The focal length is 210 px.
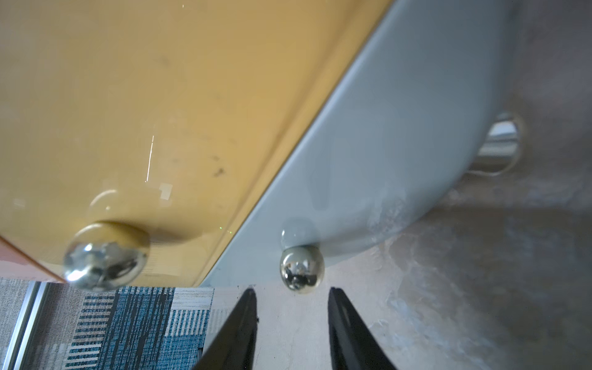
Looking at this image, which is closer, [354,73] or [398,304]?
[354,73]

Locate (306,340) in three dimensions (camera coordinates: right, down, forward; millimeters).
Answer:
(13, 131, 186)

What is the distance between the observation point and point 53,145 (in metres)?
0.044

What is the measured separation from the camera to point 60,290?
1.708 feet

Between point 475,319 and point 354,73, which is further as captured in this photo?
point 475,319

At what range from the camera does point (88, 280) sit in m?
0.065

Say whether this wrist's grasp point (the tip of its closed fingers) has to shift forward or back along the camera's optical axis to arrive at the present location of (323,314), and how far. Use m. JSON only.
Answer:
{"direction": "forward", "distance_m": 0.078}

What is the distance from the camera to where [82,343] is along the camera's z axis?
1.753 feet

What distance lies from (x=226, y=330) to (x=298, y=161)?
5.7 centimetres

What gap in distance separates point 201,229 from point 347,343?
0.210 feet

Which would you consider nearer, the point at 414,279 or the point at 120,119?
the point at 120,119

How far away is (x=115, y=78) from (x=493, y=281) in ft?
0.446

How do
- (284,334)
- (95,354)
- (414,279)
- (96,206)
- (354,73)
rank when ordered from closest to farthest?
(354,73) < (96,206) < (414,279) < (284,334) < (95,354)

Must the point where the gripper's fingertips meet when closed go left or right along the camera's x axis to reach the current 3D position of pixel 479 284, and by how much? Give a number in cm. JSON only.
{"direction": "right", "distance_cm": 8.0}

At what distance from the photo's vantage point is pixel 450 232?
103 millimetres

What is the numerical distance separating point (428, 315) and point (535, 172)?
75 mm

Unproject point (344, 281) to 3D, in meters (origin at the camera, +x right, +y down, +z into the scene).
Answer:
(0.040, 0.071, 0.159)

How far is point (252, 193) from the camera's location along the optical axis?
2.50 inches

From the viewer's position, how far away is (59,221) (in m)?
0.066

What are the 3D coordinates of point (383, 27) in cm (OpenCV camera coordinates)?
(1.5, -2.5, 3.5)

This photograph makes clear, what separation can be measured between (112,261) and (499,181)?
0.496 ft

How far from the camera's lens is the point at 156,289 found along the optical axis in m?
0.612

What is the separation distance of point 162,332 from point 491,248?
80.3 centimetres

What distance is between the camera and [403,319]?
0.115m

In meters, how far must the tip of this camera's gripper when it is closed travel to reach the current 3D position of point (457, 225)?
0.086

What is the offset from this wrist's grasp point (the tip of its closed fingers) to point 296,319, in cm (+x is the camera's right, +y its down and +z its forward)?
(0.4, 7.7, 11.3)

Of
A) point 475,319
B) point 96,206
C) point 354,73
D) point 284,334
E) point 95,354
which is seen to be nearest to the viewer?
point 354,73
